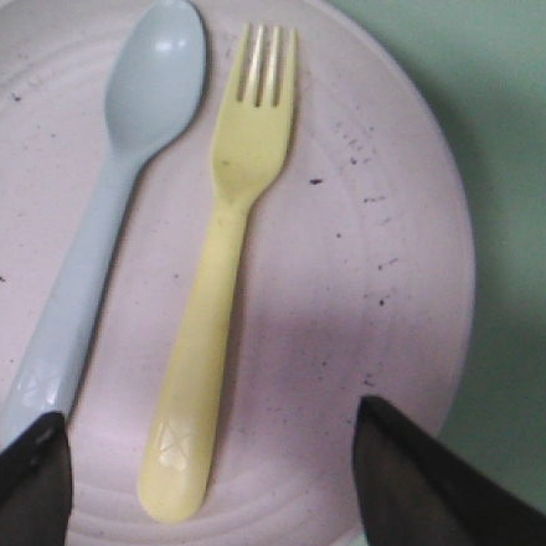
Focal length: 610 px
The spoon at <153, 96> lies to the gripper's left.
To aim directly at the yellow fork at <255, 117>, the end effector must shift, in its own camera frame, up.
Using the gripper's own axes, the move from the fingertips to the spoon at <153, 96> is 2.1 cm to the left, 5.8 cm up and 11.4 cm forward.
